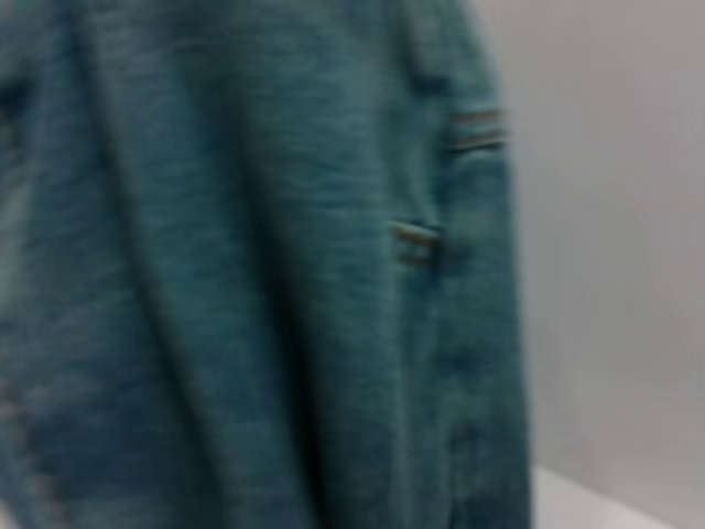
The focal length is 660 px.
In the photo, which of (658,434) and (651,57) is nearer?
(651,57)

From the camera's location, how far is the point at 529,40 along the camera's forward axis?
26.8 centimetres

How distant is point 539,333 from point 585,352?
0.022 meters

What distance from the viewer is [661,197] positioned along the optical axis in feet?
0.860

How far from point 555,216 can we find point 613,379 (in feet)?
0.263

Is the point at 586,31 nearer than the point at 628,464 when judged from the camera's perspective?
Yes

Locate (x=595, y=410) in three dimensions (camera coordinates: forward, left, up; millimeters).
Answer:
(316, -111, -68)

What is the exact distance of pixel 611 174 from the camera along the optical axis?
0.270 meters

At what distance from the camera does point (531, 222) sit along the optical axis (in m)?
0.298

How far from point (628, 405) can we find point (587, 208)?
0.094m

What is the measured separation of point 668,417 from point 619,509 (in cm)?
5.4

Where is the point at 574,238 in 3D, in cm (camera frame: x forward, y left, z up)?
(28.9, -9.3, 1.2)

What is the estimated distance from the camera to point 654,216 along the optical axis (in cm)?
26.6

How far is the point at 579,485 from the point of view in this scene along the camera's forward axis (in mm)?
330

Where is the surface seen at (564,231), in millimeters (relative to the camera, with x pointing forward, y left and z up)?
(291, -89, 15)

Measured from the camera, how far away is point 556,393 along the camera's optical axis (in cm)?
32.5

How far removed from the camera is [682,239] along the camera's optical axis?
26.4 cm

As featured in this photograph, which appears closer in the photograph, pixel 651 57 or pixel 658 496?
pixel 651 57

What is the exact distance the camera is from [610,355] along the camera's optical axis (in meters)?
0.300

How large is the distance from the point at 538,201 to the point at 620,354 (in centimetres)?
7.7
